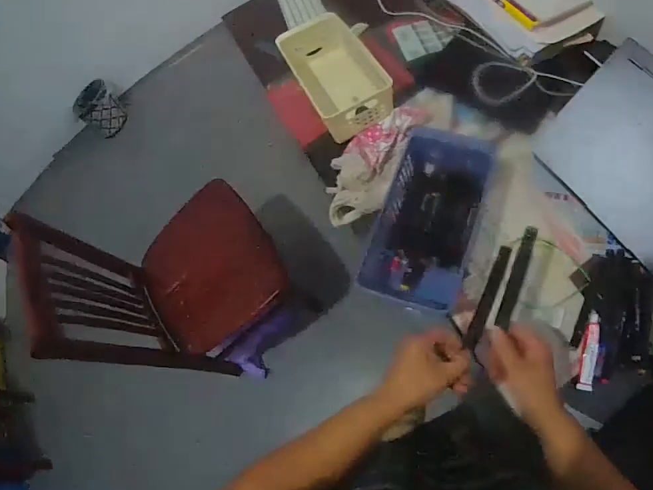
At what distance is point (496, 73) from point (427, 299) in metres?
0.435

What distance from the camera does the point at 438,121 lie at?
653mm

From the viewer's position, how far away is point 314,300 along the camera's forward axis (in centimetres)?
156.5

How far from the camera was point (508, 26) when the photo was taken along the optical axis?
638 millimetres

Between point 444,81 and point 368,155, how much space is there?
9.46 inches

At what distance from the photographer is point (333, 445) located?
361 mm

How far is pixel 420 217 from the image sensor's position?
0.592m

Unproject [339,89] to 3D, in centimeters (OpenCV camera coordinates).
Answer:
(1.4, -29.3, 74.4)

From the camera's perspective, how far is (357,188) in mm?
634

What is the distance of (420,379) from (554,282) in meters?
0.290

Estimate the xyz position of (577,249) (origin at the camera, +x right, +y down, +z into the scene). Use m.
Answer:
(0.370, 0.006, 0.530)

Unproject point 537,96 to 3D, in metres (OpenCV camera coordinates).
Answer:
(0.358, -0.267, 0.619)

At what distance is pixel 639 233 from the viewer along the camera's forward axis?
47.0 cm

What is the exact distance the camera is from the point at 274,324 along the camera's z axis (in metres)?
1.359

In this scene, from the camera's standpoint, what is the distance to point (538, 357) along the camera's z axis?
382 mm
